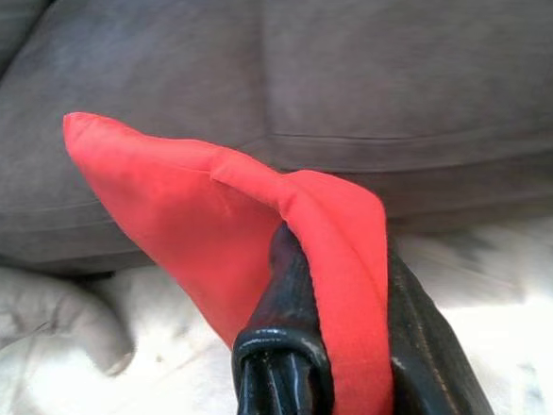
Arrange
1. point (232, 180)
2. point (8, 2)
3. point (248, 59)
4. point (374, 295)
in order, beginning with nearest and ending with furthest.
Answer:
point (374, 295) → point (232, 180) → point (248, 59) → point (8, 2)

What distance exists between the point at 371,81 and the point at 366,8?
0.092m

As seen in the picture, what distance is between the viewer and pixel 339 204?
7.8 cm

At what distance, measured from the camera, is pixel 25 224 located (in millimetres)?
537

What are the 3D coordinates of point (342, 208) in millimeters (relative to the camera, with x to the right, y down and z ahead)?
(13, 0, 76)

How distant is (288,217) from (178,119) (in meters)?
0.413

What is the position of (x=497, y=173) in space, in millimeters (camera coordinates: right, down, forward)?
(244, -38, 426)

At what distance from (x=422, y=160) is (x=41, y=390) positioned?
0.940 m

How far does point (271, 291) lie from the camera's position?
0.062m

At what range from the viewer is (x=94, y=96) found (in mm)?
492

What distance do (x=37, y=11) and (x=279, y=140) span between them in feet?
2.464

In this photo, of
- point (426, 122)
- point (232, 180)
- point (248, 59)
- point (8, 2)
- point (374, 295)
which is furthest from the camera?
point (8, 2)

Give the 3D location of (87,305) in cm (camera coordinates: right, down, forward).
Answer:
(-39.3, 20.3, 78.9)

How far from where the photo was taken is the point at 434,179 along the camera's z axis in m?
0.436

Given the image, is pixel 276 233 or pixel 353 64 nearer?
pixel 276 233

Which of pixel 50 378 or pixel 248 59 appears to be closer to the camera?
pixel 248 59

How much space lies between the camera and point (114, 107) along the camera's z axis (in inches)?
18.75

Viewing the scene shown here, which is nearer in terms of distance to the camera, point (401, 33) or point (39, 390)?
point (401, 33)

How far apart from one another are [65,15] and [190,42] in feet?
1.409

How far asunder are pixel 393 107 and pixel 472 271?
432 millimetres

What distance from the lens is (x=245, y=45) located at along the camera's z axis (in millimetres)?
469

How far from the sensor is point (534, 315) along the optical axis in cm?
63.0

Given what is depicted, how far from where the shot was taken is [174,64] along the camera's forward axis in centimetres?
47.4
